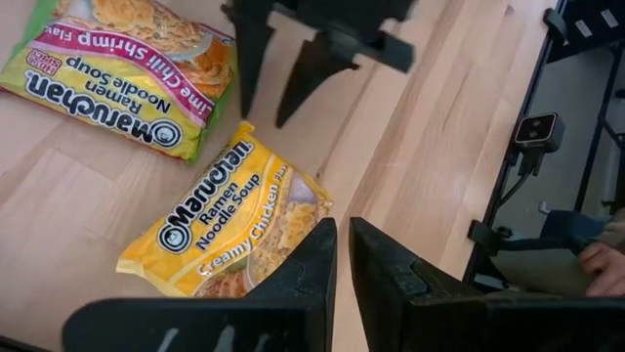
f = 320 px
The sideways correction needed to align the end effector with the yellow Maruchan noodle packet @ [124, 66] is 14.2 centimetres left.
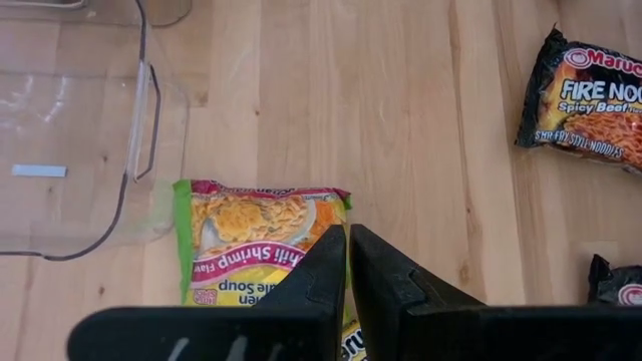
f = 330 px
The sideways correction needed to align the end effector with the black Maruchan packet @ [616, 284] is 23.1 centimetres right.
